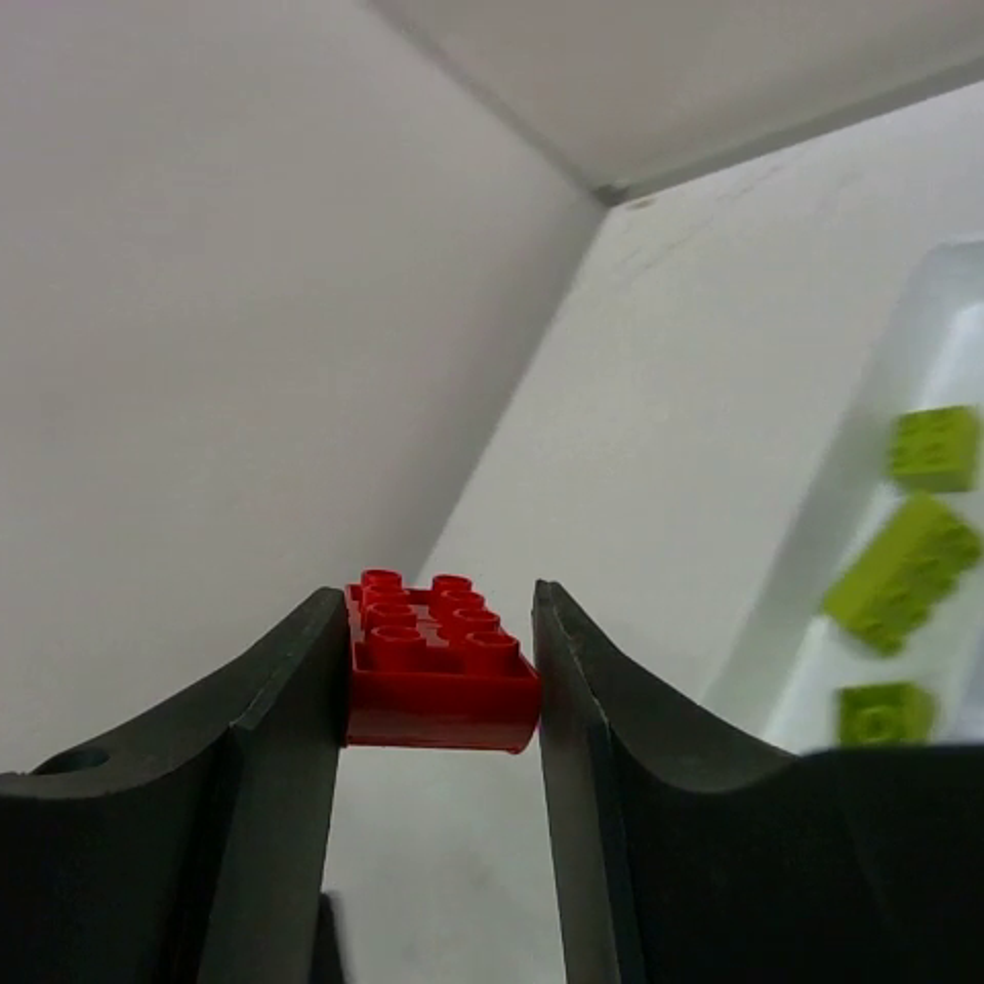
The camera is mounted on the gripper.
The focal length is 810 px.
What gripper opening do I need for the attached lime brick near (x=884, y=595)?
Answer:
3.4 cm
How much distance lies between the attached lime brick near (x=884, y=595) and the lime green brick near (x=884, y=712), point to point?
Answer:
4.5 cm
How long is the attached lime brick near (x=884, y=595) at its longest point?
Answer:
6.0 cm
How far back from the lens is the lime green brick near (x=884, y=712)?
Answer:
29.9 cm
